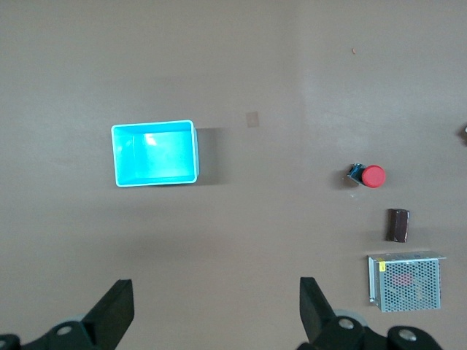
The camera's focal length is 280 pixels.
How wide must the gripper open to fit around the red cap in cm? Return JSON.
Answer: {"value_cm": 3.8}
